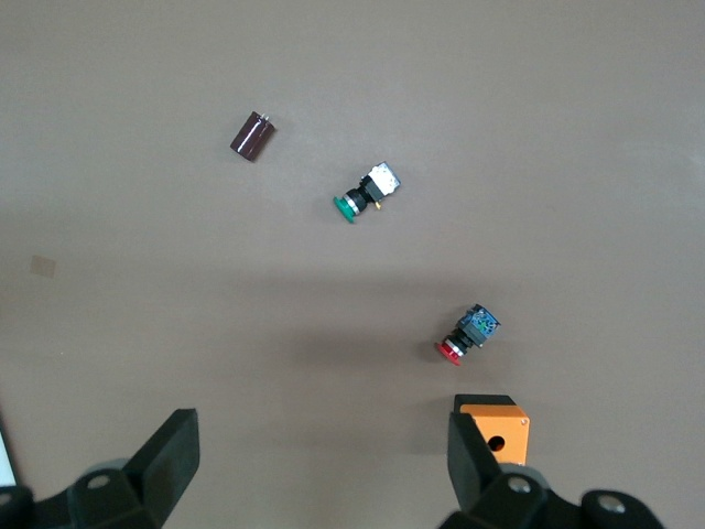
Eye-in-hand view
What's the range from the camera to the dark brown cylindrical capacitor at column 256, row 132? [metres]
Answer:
0.501 meters.
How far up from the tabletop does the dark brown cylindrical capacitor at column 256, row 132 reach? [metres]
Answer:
0.023 meters.
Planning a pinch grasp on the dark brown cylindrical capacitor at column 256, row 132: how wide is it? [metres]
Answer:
0.032 meters.
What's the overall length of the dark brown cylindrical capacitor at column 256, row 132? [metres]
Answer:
0.054 meters.
